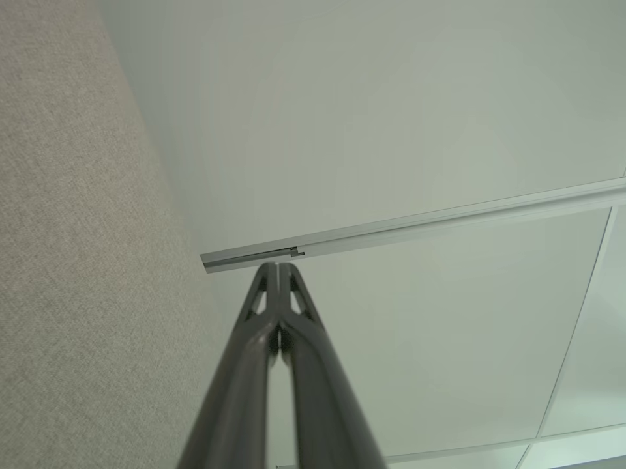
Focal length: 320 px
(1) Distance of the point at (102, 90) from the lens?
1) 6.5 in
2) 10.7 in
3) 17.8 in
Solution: 2) 10.7 in
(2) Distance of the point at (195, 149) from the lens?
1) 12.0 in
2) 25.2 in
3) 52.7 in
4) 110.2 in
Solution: 2) 25.2 in
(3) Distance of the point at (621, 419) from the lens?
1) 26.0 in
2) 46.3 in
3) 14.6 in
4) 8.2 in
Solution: 2) 46.3 in
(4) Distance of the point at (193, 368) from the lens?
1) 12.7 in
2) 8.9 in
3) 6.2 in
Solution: 1) 12.7 in
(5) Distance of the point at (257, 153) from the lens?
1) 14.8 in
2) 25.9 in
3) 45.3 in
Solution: 2) 25.9 in
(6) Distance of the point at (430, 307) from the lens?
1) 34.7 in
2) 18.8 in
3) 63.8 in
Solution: 1) 34.7 in
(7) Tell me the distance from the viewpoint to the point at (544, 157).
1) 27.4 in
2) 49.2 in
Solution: 1) 27.4 in
